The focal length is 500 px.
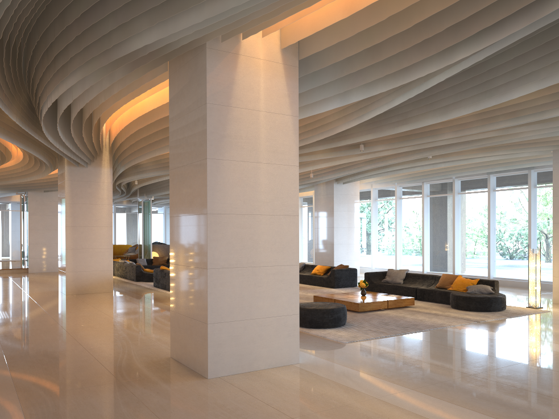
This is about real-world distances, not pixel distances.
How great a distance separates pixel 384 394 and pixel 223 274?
2.21m

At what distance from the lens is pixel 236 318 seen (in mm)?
5862

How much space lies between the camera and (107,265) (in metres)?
14.4

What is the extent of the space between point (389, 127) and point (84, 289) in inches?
376

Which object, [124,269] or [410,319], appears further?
[124,269]

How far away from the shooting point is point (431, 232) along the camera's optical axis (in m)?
18.1

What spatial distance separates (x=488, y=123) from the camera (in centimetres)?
889

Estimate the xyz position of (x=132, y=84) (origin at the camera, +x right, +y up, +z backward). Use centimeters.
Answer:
(-226, 191, -793)

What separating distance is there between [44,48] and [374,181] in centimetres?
1575

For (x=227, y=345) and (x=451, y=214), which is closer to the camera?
(x=227, y=345)

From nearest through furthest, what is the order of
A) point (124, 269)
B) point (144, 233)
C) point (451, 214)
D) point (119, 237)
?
point (451, 214), point (124, 269), point (144, 233), point (119, 237)

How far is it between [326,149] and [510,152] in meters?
4.30

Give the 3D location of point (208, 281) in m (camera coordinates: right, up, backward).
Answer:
(-0.80, -0.82, -5.70)

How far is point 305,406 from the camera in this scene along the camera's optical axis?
185 inches

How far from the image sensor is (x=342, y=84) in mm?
6986

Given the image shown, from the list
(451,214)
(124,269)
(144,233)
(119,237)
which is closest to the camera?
(451,214)

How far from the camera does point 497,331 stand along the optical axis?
8211 mm

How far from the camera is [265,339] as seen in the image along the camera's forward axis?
6.05 meters

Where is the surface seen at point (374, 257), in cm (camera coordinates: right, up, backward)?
(389, -196, -2046)

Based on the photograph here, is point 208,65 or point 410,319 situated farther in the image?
point 410,319

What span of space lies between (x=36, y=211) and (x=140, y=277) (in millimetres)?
7884

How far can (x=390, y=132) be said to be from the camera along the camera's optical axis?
9.50 metres

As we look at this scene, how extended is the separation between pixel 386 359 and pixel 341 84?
375 cm
